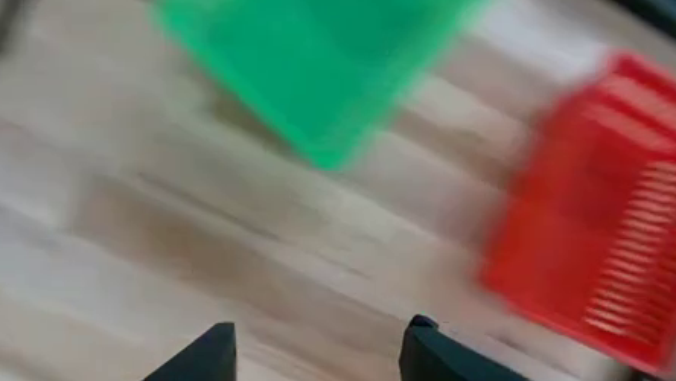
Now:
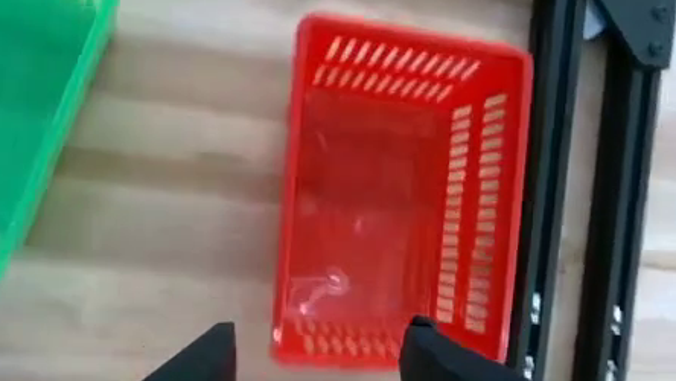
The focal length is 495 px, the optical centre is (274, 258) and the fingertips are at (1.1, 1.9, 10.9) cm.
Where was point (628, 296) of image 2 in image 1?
out of view
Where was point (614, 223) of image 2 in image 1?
out of view
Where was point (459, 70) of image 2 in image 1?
out of view
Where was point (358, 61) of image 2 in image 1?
[621, 98]
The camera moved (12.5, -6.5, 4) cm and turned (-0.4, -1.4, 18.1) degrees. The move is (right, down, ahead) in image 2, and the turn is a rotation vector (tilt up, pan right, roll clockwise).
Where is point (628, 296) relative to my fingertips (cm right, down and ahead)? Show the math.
Match in image 1: out of view, so can't triangulate
Estimated depth: about 29.0 cm
Right of the camera: about 21.0 cm
Down from the camera: about 2.3 cm
From the fingertips = (right, down, depth) - fingertips = (21.0, 2.3, 29.0) - (1.1, 1.9, 10.9) = (19.9, 0.4, 18.1) cm
Would the fingertips close on that exact spot? no
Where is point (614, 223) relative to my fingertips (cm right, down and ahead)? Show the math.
Match in image 1: out of view, so can't triangulate
Estimated depth: about 28.8 cm
Right of the camera: about 20.0 cm
Down from the camera: about -2.0 cm
From the fingertips = (right, down, depth) - fingertips = (20.0, -2.0, 28.8) - (1.1, 1.9, 10.9) = (18.9, -3.9, 17.9) cm
Would the fingertips close on that exact spot? no
